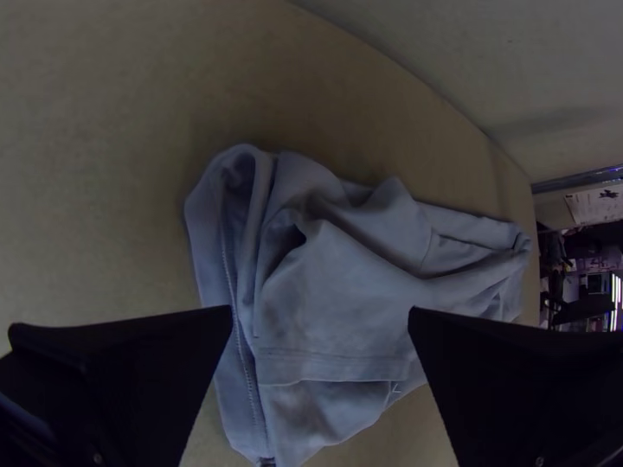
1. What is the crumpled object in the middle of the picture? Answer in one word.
Cloth
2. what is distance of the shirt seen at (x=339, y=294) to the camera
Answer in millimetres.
approx. 201 millimetres
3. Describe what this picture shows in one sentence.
A crumpled grey-blue piece of fabric, possibly a shirt, lies on a plain tan table, with two dark gripper fingers at the bottom of the view and part of a cluttered room at the right.
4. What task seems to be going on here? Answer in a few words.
Probably picking up or folding clothing
